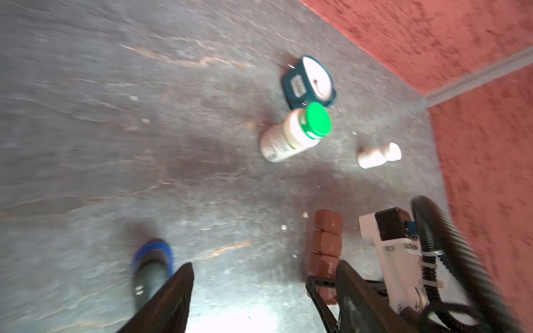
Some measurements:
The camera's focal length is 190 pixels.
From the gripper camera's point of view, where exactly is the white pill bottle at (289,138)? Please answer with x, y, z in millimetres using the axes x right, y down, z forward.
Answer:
[32, -33, 242]
